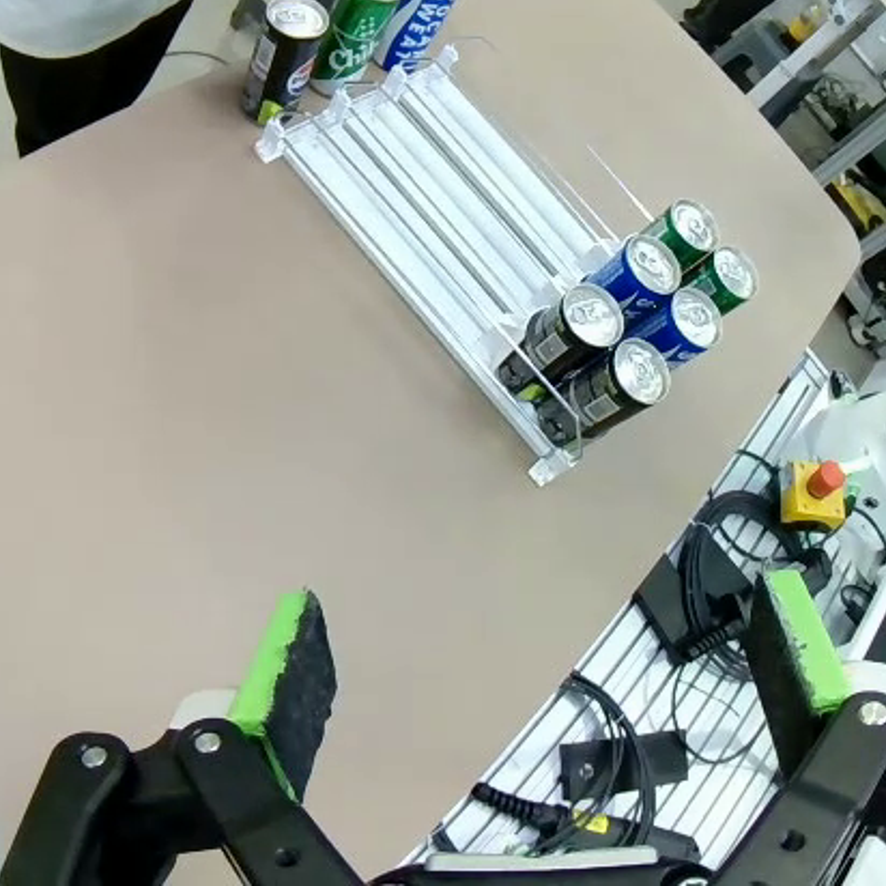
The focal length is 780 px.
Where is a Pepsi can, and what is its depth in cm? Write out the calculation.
Location: (641, 274)
Endpoints: (617, 255), (666, 303)
Apparent span = √((666 - 617)² + (303 - 255)²) = 69 px
True span ≈ 5.5 cm
Distance from the camera = focal length × true span / apparent span = 780 × 5.5 / 69 = 62.2 cm
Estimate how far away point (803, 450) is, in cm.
101.6
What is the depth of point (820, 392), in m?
1.08
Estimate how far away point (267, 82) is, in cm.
60.4
